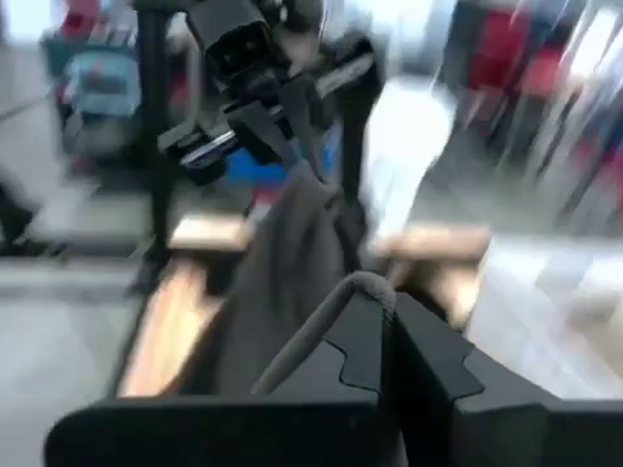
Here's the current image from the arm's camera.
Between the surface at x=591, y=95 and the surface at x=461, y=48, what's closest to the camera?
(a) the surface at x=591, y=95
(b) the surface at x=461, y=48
a

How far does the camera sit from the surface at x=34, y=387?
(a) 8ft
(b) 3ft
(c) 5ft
c

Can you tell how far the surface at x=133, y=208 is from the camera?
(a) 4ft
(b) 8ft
b

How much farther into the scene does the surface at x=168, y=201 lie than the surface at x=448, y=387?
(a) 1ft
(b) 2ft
b

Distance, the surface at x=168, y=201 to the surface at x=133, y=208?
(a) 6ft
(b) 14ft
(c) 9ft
a

